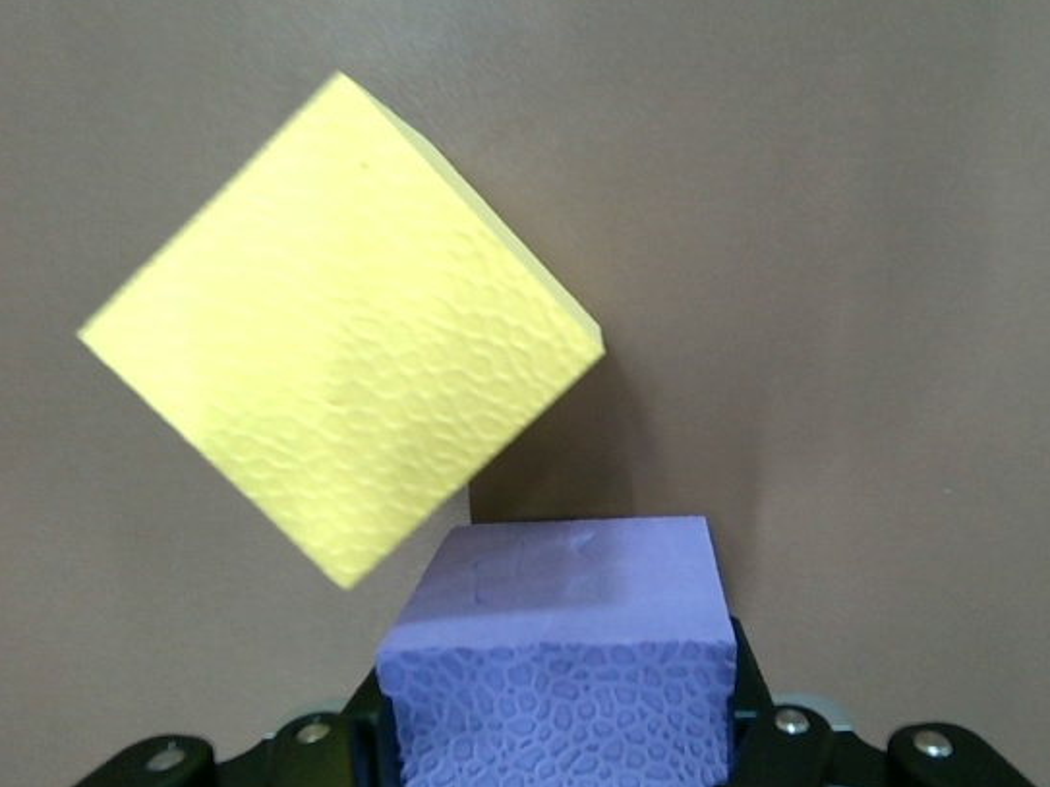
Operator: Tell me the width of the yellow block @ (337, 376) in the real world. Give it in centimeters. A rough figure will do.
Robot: 6 cm
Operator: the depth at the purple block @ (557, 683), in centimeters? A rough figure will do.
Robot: 12 cm
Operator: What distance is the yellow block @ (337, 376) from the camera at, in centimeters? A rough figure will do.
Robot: 12 cm
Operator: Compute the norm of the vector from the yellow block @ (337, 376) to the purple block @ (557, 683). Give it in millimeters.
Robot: 61 mm
